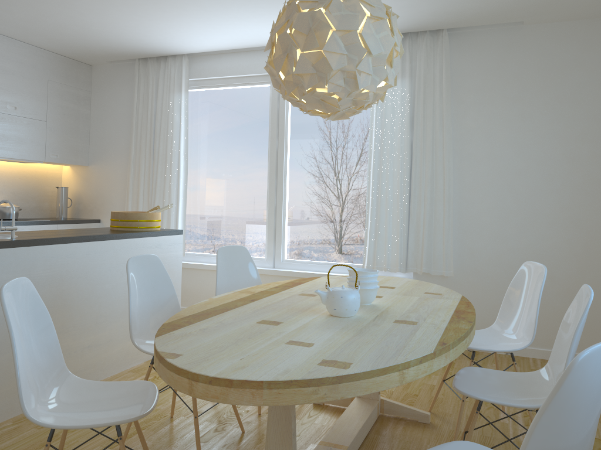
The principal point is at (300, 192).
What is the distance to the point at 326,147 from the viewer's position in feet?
16.3

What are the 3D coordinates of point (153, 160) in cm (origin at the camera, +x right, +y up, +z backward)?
(-155, 33, -547)

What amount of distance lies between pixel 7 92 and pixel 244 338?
4.38 m

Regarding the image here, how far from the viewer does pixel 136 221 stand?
3.91m

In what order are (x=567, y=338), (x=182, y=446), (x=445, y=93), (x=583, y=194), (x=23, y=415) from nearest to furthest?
1. (x=567, y=338)
2. (x=182, y=446)
3. (x=23, y=415)
4. (x=583, y=194)
5. (x=445, y=93)

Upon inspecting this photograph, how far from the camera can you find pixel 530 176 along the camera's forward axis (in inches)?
166

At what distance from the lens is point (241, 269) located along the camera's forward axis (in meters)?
3.43

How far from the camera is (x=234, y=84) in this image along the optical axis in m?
5.34

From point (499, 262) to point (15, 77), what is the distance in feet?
15.7

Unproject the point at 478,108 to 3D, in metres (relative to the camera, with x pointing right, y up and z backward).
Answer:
(1.50, 0.71, -4.38)

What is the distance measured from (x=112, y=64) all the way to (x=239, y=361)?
5118mm

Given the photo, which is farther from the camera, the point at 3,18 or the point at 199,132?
the point at 199,132

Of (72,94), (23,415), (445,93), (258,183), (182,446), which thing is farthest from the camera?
(72,94)

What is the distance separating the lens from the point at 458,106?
444 cm

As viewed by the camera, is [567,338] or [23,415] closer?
[567,338]

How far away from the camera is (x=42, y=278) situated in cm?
294

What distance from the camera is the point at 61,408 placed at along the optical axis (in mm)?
1804

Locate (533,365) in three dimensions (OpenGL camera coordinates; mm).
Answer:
(1779, -1322, -3961)

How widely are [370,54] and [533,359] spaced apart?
3123 millimetres

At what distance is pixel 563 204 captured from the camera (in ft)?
13.5

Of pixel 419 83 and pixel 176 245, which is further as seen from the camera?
pixel 419 83

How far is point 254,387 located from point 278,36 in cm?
149

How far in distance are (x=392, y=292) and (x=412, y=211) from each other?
1788 mm
